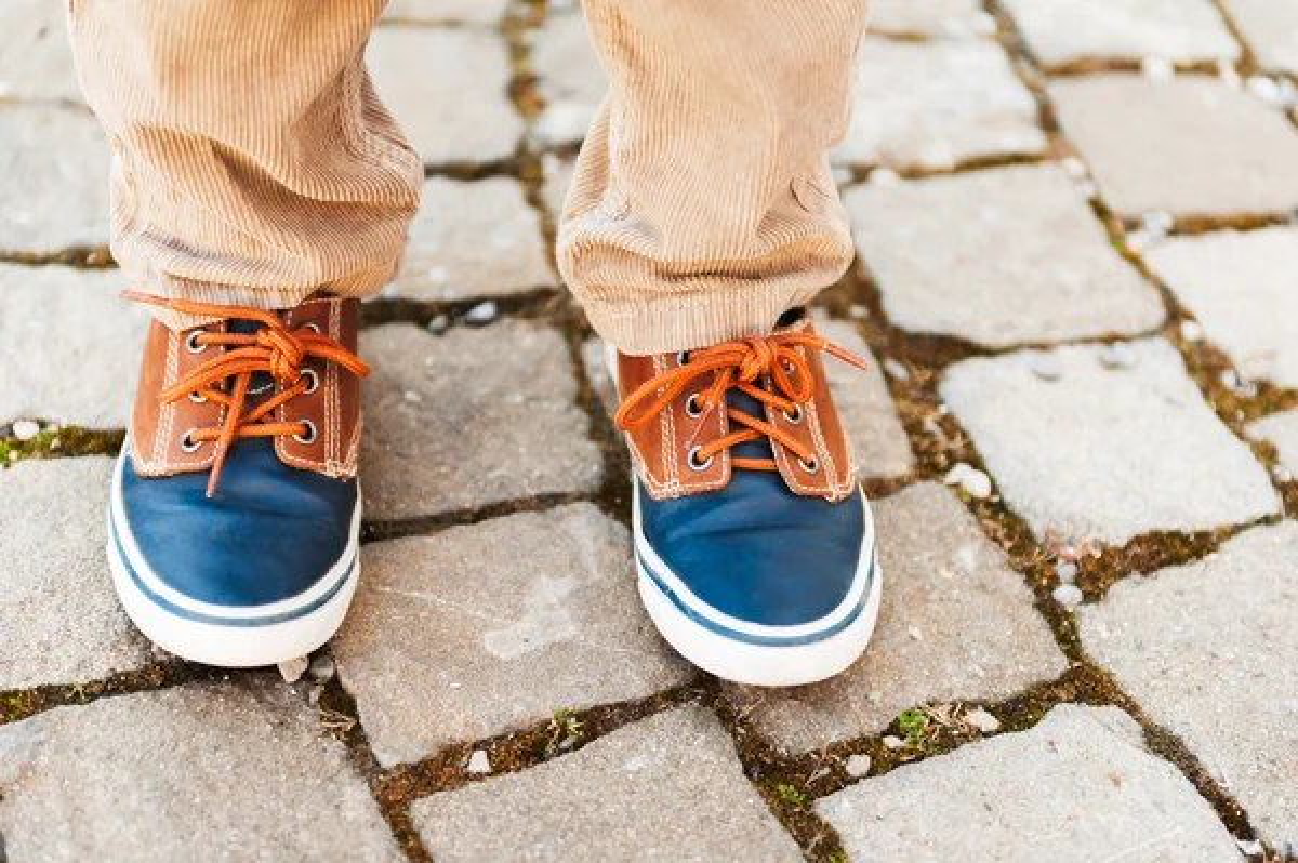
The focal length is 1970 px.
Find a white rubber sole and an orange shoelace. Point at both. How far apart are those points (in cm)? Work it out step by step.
White rubber sole: at (243, 621), depth ~ 56.8 cm
Orange shoelace: at (743, 379), depth ~ 60.8 cm
Offset across the image ~ 16.2 cm
Depth offset = 60.8 - 56.8 = 4.0 cm
Straight-line distance = sqrt(offset across the image**2 + depth offset**2) = sqrt(16.2**2 + 4.0**2) = 16.7 cm
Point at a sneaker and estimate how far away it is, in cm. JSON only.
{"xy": [751, 509], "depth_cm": 60.0}
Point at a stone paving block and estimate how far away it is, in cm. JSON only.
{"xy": [496, 630], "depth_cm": 60.6}
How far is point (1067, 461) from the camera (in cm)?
67.4
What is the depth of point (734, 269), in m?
0.591
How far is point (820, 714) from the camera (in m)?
0.593
